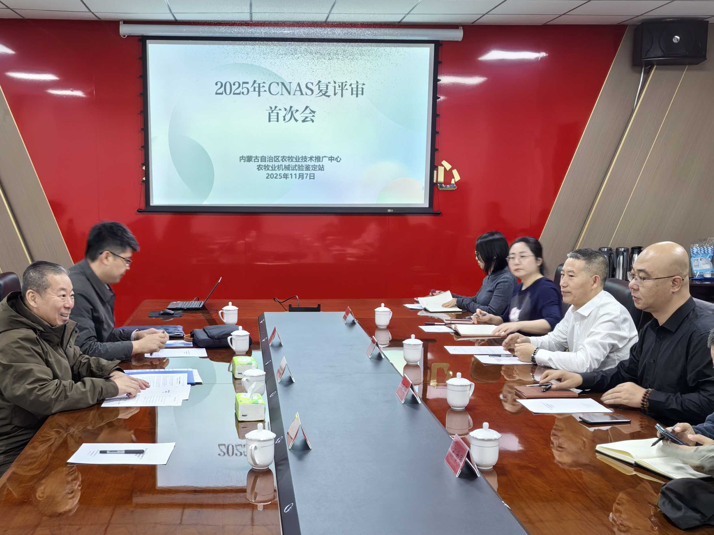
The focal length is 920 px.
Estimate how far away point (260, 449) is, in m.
2.647
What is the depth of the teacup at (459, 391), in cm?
340.1
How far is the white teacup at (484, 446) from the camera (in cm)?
273.1
